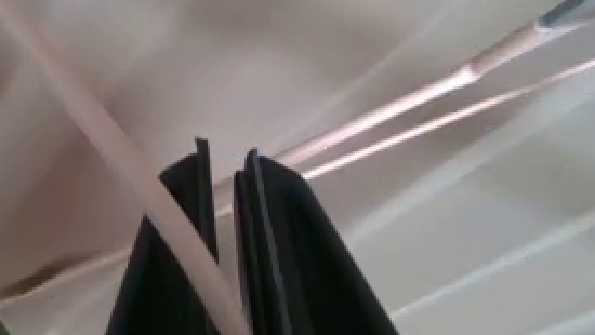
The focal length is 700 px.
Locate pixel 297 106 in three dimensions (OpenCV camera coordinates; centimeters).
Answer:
(-0.2, -5.6, 67.9)

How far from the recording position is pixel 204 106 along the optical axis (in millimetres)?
671

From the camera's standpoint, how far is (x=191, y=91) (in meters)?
0.652

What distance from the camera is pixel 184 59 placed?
611 mm

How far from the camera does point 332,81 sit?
656mm

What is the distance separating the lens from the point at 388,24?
23.76 inches

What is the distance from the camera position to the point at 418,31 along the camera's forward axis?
2.006ft

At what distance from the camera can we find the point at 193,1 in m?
0.552

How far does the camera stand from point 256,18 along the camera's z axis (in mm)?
578

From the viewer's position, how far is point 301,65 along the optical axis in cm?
63.6
